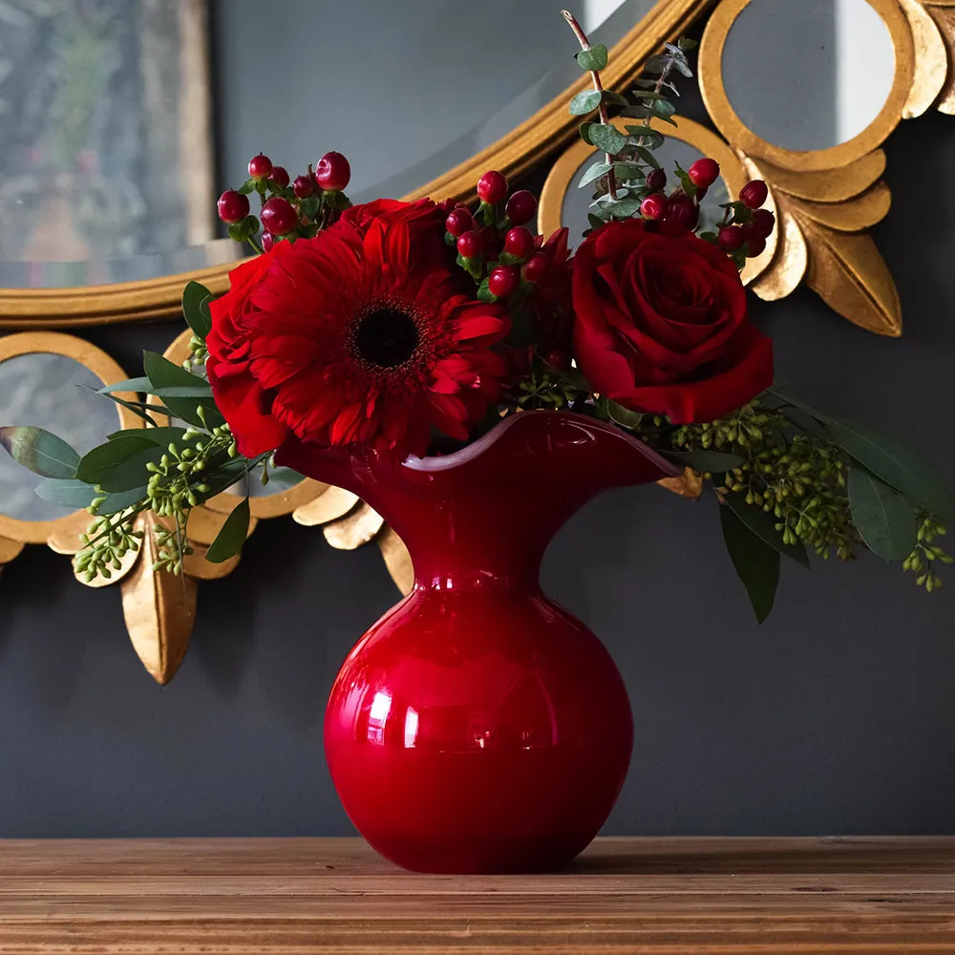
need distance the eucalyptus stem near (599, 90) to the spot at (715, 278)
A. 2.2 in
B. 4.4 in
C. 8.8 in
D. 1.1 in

B. 4.4 in

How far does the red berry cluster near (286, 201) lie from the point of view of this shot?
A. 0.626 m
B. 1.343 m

A. 0.626 m

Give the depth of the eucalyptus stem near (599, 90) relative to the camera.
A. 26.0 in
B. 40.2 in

A. 26.0 in

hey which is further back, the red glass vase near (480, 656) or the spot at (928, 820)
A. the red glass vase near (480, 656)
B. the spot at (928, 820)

B. the spot at (928, 820)

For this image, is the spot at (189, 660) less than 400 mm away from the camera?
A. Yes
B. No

B. No

